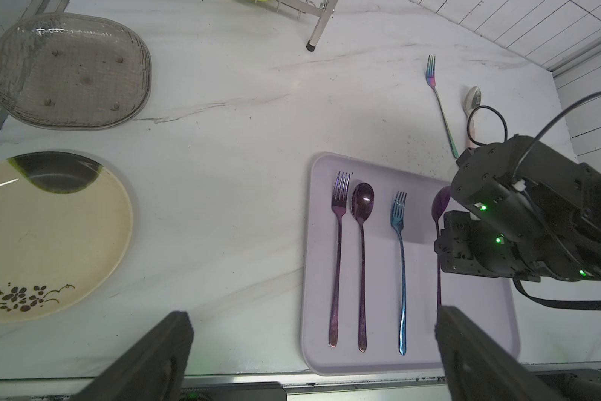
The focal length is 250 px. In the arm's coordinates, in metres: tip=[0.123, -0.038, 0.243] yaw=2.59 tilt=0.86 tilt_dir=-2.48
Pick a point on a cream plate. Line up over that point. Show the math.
Cream plate: at (31, 230)
Where the gripper would land: (225, 281)
Error right in the image ≈ -0.191 m
Error up in the image ≈ 0.048 m
Image right, in the arm's axes = (cos(yaw), sin(yaw)) = (cos(2.59), sin(2.59)) = (-0.852, 0.524)
Image up, in the arm's axes = (-sin(yaw), cos(yaw)) = (-0.524, -0.852)
Move = error right * image right + error up * image up = -0.191 * (-0.852, 0.524) + 0.048 * (-0.524, -0.852) = (0.138, -0.141) m
Target = tip + move = (0.123, -0.038) + (0.138, -0.141) = (0.261, -0.179) m
Distance to move = sqrt(0.138^2 + (-0.141)^2) = 0.197 m
Lined up before moving (within 0.02 m)? 0.197 >= 0.02, so no
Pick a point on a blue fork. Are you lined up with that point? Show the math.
Blue fork: at (397, 208)
Where the gripper would land: (225, 281)
Error right in the image ≈ 0.262 m
Error up in the image ≈ 0.098 m
Image right, in the arm's axes = (cos(yaw), sin(yaw)) = (cos(2.59), sin(2.59)) = (-0.852, 0.524)
Image up, in the arm's axes = (-sin(yaw), cos(yaw)) = (-0.524, -0.852)
Move = error right * image right + error up * image up = 0.262 * (-0.852, 0.524) + 0.098 * (-0.524, -0.852) = (-0.275, 0.054) m
Target = tip + move = (0.123, -0.038) + (-0.275, 0.054) = (-0.152, 0.016) m
Distance to move = sqrt((-0.275)^2 + 0.054^2) = 0.280 m
Lined up (within 0.02 m)? 0.280 >= 0.02, so no
